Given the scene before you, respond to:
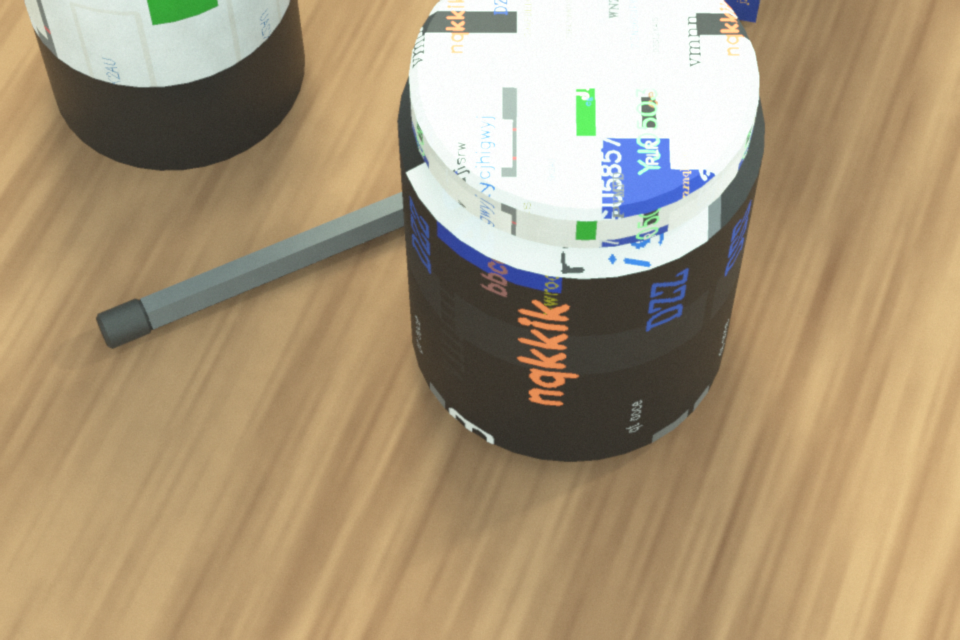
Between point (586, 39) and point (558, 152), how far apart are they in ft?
0.107

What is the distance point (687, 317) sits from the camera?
479 mm

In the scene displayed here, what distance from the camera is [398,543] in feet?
1.707

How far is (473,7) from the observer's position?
0.462 meters

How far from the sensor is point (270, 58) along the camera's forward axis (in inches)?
22.19

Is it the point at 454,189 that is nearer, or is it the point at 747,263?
the point at 454,189

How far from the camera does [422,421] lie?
1.768ft

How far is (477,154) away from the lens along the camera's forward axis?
44.0 centimetres

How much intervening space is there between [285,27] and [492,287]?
141 mm

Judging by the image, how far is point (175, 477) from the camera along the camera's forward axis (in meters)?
0.531

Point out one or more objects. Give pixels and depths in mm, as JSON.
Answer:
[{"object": "jar", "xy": [576, 213], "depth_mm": 433}]

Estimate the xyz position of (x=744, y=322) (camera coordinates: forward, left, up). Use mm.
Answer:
(554, -73, -1)

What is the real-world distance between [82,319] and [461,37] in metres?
0.159

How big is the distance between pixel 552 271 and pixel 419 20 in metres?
0.185

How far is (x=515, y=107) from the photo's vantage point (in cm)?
44.7

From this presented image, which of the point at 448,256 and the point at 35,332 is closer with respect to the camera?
the point at 448,256

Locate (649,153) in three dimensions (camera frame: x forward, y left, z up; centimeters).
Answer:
(44.0, -3.7, 3.7)
